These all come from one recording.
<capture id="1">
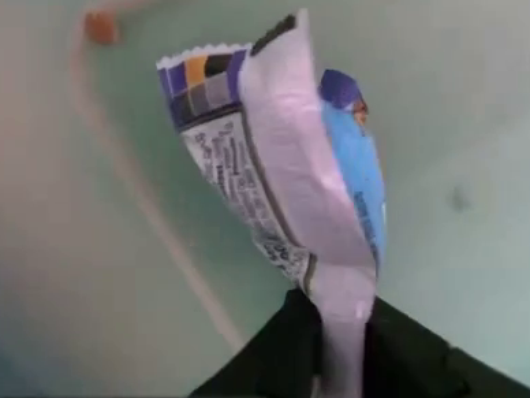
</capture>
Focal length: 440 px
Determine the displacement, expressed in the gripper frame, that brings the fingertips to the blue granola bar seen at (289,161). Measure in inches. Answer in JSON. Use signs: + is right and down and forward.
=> {"right_in": -0.4, "down_in": -1.5, "forward_in": -0.5}
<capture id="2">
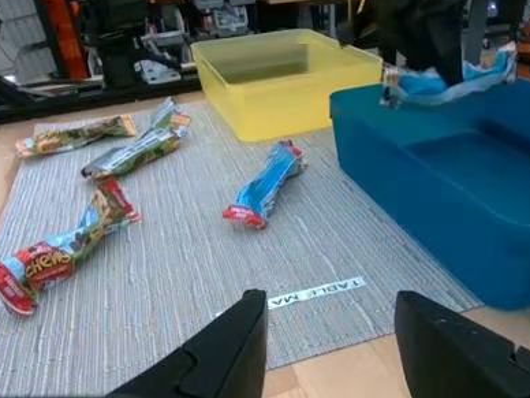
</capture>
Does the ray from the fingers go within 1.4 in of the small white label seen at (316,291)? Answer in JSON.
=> {"answer": false}
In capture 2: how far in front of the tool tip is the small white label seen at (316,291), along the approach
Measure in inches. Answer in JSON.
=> {"answer_in": 6.7}
